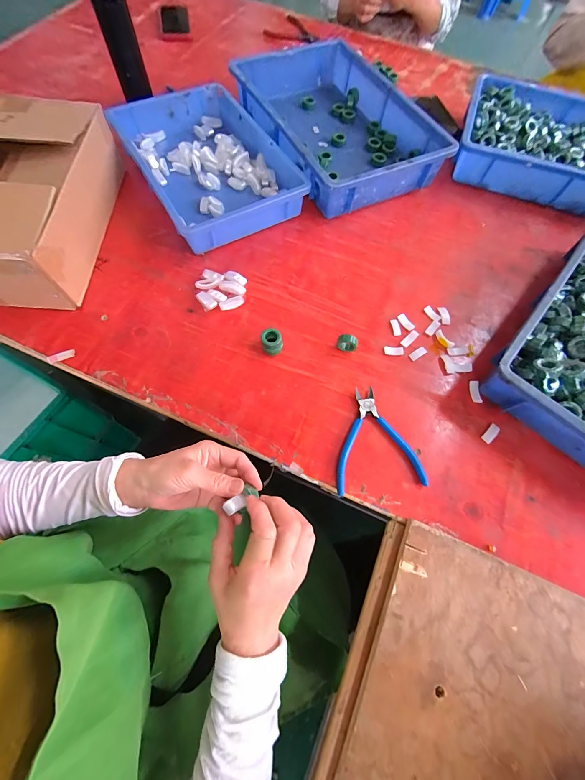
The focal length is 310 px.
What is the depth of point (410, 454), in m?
0.422
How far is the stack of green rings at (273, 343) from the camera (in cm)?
46.9
